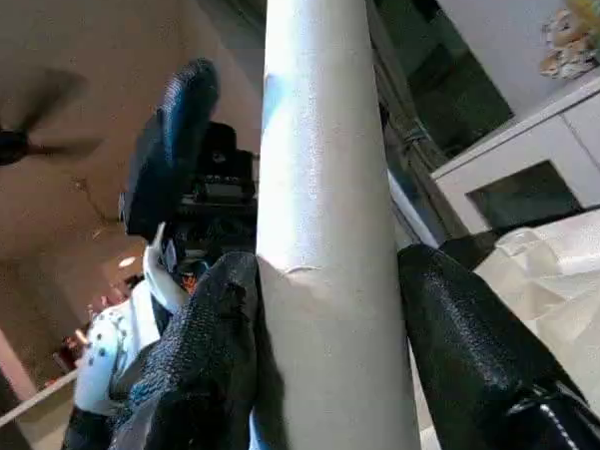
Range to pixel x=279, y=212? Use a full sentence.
From the viewpoint of this photo, pixel x=279, y=212 is 10 cm away.
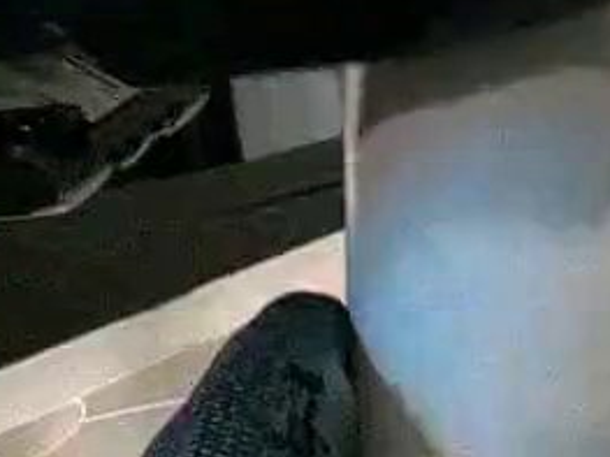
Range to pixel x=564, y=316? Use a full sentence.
From the viewpoint of this photo, pixel x=564, y=316 is 9 cm away.
